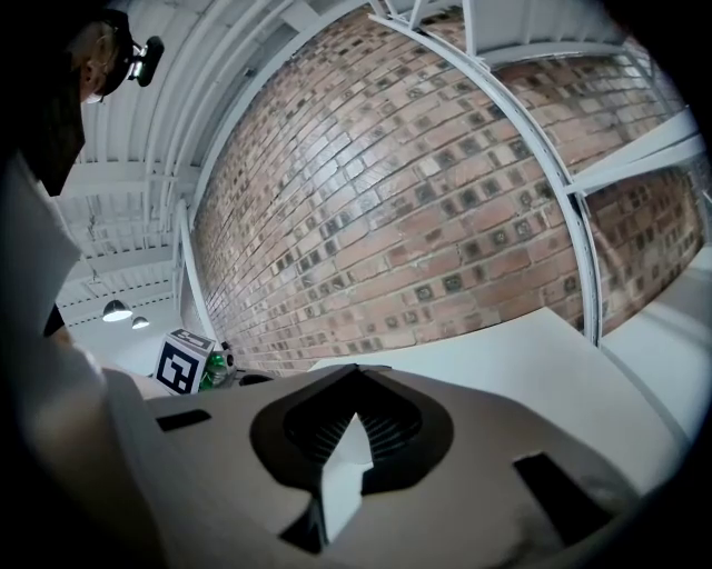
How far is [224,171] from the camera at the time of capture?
0.89 metres

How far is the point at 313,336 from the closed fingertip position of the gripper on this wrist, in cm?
64.9

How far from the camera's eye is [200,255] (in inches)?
54.67

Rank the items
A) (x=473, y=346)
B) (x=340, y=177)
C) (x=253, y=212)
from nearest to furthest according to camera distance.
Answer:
(x=473, y=346)
(x=340, y=177)
(x=253, y=212)

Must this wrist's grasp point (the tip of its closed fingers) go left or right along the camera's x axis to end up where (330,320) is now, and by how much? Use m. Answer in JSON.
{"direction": "left", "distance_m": 0.093}

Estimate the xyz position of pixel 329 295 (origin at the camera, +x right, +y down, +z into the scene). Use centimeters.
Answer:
(-9.9, 5.0, 60.9)

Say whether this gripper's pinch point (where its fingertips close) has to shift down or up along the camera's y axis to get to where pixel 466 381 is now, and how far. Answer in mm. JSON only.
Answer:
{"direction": "down", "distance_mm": 137}

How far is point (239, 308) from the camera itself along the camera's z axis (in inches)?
41.11

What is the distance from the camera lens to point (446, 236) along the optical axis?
1.286 ft

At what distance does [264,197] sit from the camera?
0.70 metres

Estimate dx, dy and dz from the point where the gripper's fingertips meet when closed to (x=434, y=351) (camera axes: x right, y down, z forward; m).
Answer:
(0.216, 0.137, 0.304)

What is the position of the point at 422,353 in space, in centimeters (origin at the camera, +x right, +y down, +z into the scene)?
(18.1, 20.2, 42.8)

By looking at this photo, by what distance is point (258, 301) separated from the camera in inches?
34.68

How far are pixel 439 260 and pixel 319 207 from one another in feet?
1.42

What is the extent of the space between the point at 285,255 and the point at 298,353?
0.49m

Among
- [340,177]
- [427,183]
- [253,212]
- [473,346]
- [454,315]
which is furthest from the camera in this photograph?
[253,212]

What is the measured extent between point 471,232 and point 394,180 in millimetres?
249

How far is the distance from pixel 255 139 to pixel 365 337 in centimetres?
114.8

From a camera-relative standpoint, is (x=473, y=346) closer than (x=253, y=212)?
Yes

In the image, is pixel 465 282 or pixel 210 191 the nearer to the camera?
pixel 465 282

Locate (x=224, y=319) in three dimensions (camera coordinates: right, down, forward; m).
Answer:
(-1.225, 0.353, 1.298)

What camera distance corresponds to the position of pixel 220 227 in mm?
1003

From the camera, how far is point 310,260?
622mm

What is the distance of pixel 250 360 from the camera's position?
116.8 cm

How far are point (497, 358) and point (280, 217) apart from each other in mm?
847

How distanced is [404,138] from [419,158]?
8.0 centimetres
